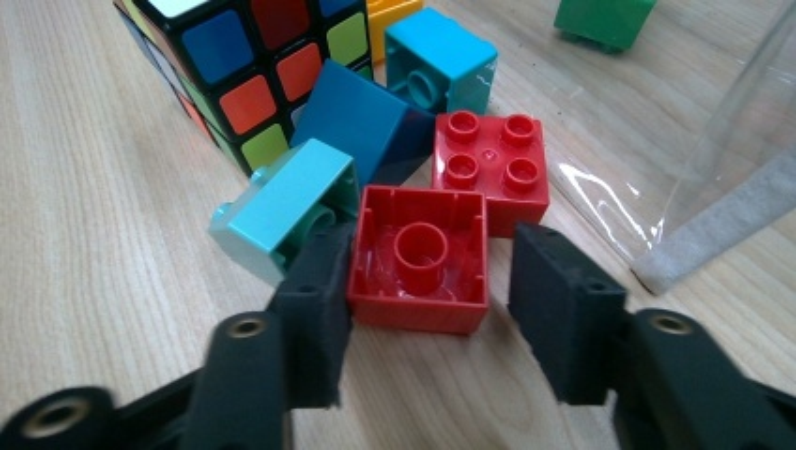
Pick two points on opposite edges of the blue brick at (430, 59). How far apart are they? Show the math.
Physical span ≈ 3.5 cm
Endpoints: (388, 58), (495, 62)
Apparent span = √((495 − 388)² + (62 − 58)²) = 107 px
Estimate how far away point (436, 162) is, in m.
0.116
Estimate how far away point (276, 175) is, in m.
0.099
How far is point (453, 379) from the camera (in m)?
0.104
